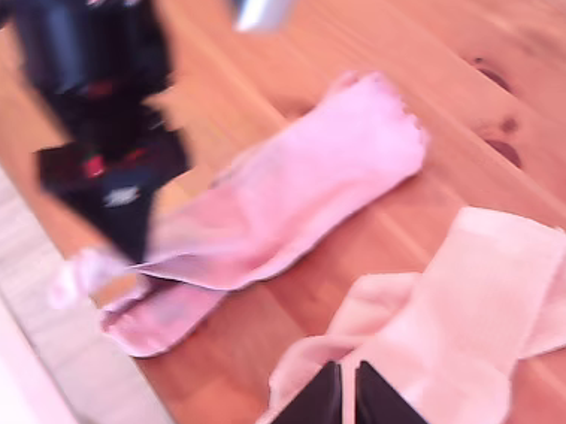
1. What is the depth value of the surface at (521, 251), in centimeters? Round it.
Approx. 38 centimeters.
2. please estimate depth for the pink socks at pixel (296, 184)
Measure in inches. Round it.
Approx. 18 inches.
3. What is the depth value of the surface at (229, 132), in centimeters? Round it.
Approx. 49 centimeters.
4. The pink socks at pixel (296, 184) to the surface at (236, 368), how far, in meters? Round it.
Approx. 0.13 meters.
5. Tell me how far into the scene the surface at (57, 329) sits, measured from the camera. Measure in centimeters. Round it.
Approx. 41 centimeters.
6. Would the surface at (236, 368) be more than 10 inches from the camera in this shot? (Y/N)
Y.
